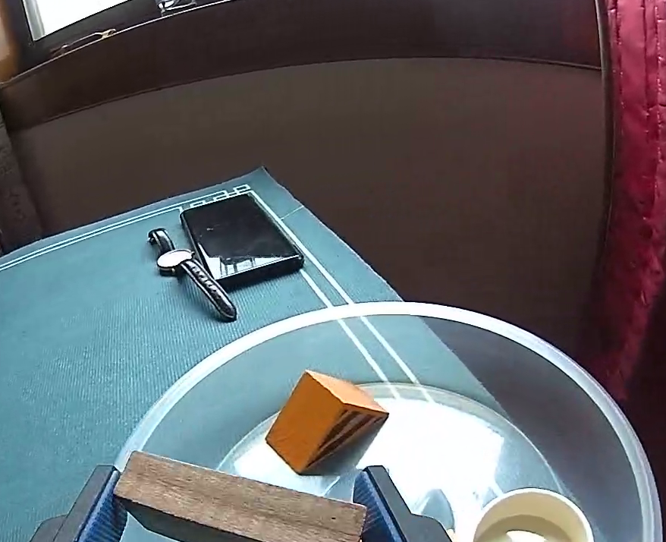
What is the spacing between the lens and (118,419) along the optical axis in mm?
236

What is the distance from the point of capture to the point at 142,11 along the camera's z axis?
666 mm

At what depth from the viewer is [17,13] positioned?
0.699 meters

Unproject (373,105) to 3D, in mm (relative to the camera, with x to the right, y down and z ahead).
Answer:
(62, -228, 616)

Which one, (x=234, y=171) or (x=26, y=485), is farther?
(x=234, y=171)

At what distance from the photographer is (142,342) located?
29.8 centimetres

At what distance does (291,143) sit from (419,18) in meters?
0.261

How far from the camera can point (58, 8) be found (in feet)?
2.353

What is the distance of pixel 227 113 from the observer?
66.7cm

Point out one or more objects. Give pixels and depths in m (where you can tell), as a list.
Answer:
- dark wooden plank (241, 517): 0.091 m
- clear bowl (613, 426)

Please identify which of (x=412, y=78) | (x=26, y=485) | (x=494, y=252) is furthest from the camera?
(x=494, y=252)

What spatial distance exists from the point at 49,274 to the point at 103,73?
1.423ft

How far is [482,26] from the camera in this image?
526 mm

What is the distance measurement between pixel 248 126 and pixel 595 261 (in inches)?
20.27

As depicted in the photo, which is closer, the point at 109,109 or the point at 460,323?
the point at 460,323

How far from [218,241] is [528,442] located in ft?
0.971

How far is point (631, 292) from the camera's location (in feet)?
1.370

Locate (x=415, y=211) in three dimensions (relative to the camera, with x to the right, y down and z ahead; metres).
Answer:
(0.121, -0.088, 0.677)
